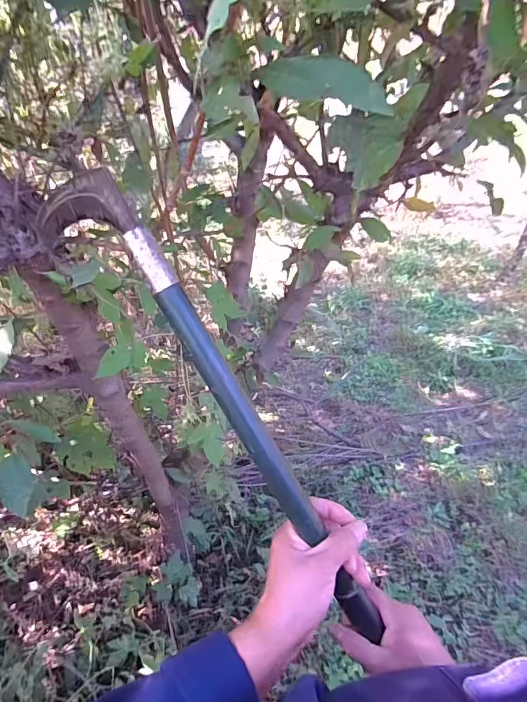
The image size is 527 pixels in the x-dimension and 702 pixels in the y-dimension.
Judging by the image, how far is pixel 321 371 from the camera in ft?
8.837

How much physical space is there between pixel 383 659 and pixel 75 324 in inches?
21.62

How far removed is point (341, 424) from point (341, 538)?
1.922 metres

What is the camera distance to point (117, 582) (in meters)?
1.470

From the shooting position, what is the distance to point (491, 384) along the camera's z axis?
2636 millimetres

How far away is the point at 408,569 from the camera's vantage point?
5.186 feet

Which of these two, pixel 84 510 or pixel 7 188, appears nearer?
pixel 7 188

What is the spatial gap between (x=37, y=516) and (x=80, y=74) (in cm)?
150.9

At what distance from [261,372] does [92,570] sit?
1055mm

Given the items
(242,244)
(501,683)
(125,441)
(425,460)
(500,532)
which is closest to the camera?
(501,683)

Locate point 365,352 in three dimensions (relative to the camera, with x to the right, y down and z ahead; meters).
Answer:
(0.622, 0.033, 2.900)

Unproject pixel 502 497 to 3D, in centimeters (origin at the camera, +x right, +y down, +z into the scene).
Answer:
(97.8, 62.5, 192.6)

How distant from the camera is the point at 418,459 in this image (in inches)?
82.57

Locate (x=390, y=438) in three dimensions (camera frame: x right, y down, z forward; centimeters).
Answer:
(59.8, 43.9, 220.9)

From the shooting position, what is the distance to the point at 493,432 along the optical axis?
2347mm

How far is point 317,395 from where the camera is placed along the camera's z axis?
8.058 feet

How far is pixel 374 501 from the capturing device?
187.0cm

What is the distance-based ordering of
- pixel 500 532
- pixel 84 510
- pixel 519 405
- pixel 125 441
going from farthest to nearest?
pixel 519 405 > pixel 500 532 > pixel 84 510 > pixel 125 441

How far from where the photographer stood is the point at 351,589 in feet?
1.316

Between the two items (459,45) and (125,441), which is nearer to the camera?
(459,45)

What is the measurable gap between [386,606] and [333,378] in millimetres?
2250

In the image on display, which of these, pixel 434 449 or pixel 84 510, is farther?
pixel 434 449

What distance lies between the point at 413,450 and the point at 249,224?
1445mm
